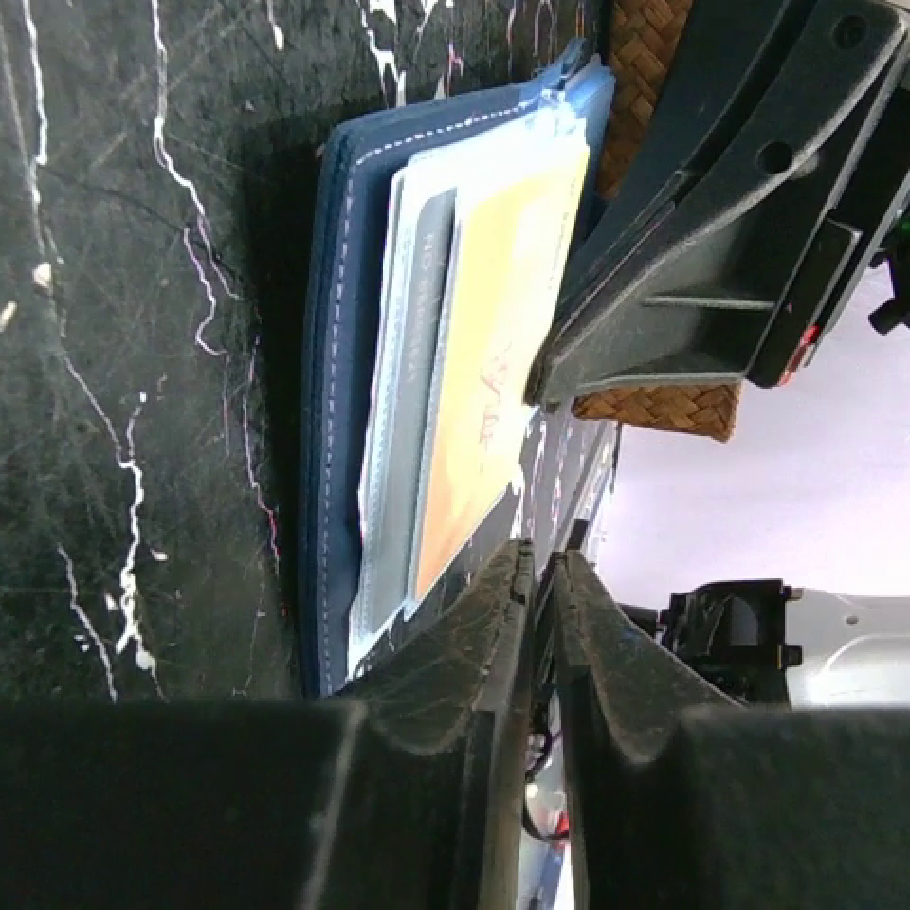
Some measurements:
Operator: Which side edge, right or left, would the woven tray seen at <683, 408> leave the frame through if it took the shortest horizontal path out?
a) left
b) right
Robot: b
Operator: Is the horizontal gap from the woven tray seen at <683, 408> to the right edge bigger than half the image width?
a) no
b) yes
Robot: a
